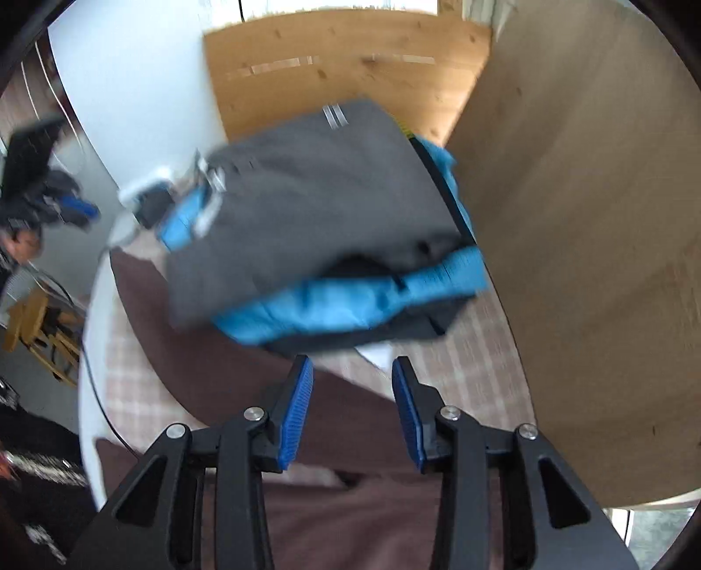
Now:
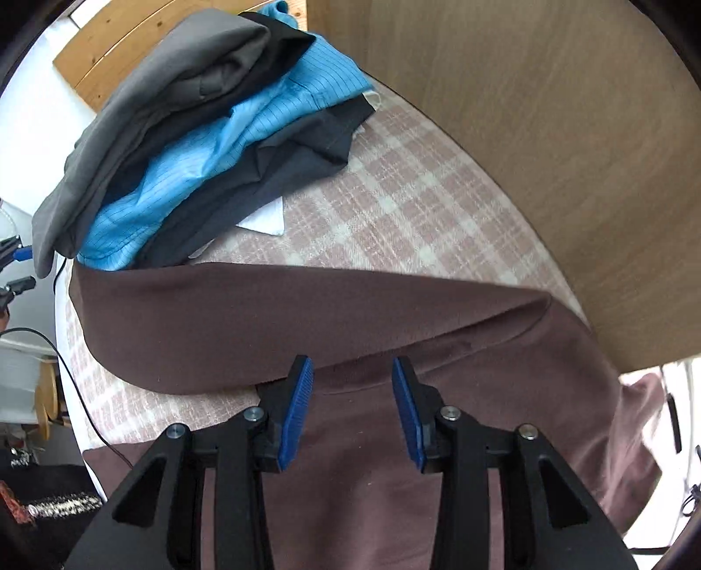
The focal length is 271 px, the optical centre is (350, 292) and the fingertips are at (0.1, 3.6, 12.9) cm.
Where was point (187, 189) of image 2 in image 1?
[347, 326]
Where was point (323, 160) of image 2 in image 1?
[432, 330]
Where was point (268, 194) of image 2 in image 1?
[384, 336]
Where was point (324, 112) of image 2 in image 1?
[451, 298]
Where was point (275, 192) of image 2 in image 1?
[390, 336]
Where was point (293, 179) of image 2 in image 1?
[406, 334]
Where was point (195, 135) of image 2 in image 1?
[364, 283]
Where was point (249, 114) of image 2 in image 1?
[412, 289]
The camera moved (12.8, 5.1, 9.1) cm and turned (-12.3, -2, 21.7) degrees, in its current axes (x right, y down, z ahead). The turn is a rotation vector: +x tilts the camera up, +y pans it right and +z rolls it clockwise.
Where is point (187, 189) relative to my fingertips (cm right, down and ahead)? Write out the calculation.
Match in image 1: (347, 326)
Lens distortion: too large to triangulate
Estimated depth ~ 16.2 cm
Right of the camera ~ -11.9 cm
Down from the camera ~ -7.6 cm
Offset = (right, down, depth) - fingertips = (-11.9, -7.6, 16.2) - (0.1, 3.6, 12.9) = (-12.0, -11.2, 3.3) cm
Would the fingertips close on that exact spot? no
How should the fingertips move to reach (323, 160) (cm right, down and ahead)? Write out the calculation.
Match in image 1: (432, 330)
Lens distortion: too large to triangulate
Estimated depth ~ 20.5 cm
Right of the camera ~ -2.2 cm
Down from the camera ~ -11.0 cm
Offset = (right, down, depth) - fingertips = (-2.2, -11.0, 20.5) - (0.1, 3.6, 12.9) = (-2.3, -14.6, 7.6) cm
Would the fingertips close on that exact spot? no
